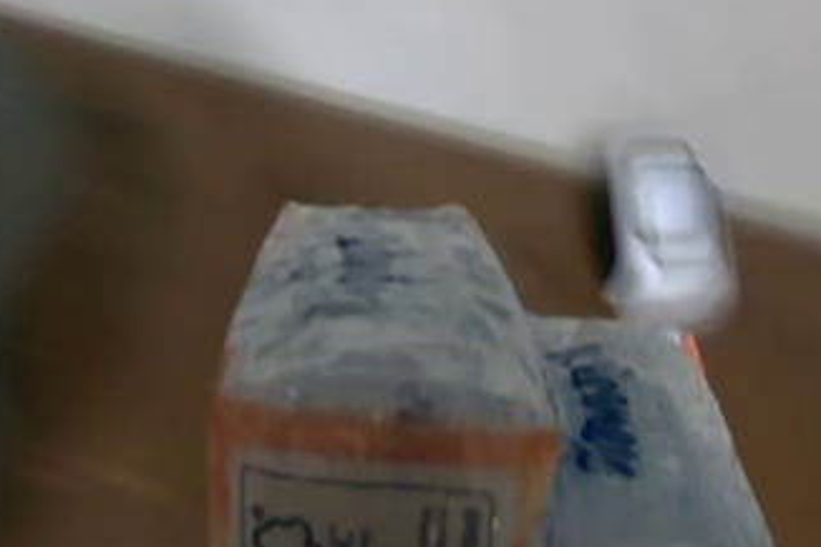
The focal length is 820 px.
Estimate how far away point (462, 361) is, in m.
0.07
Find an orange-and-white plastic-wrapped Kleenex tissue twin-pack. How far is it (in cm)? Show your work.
Position in the image: (384, 449)
Edge pixels: (210, 469), (552, 474)
Size in pixels = √((552 - 210)² + (474 - 469)²) = 342 px
True size ≈ 2.6 cm
Depth = focal length · true size / size in pixels = 820 · 2.6 / 342 = 6.2 cm
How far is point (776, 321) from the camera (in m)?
0.74
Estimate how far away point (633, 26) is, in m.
0.59
